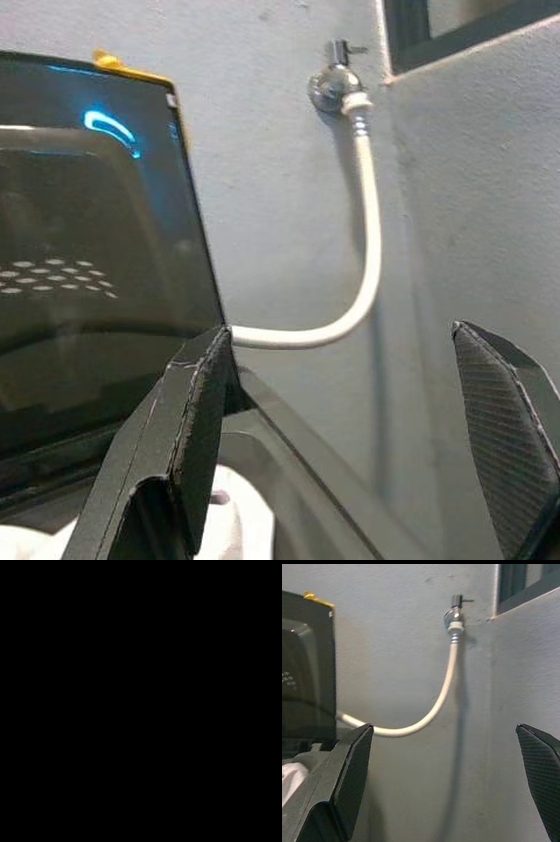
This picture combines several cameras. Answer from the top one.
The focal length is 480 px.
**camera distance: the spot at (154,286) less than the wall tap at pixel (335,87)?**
Yep.

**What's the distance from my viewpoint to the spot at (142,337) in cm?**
36.6 cm.

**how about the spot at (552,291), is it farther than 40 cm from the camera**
Yep.

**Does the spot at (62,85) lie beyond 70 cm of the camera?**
Nope.

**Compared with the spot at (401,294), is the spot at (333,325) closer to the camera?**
Yep.

